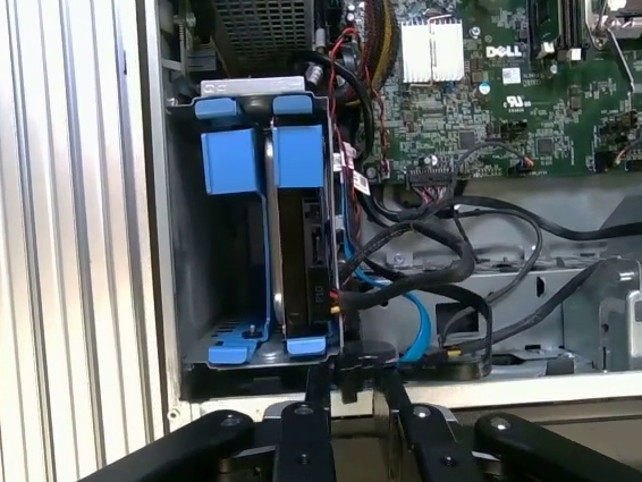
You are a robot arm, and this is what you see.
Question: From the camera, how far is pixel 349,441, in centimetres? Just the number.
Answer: 18.0

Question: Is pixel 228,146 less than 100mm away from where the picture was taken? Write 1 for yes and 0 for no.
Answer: 0

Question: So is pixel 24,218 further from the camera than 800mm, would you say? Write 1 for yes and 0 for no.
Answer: 0

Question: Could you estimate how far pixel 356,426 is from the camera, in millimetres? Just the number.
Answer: 180

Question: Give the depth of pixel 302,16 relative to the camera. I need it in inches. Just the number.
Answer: 9.6

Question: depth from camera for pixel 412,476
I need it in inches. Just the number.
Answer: 3.6

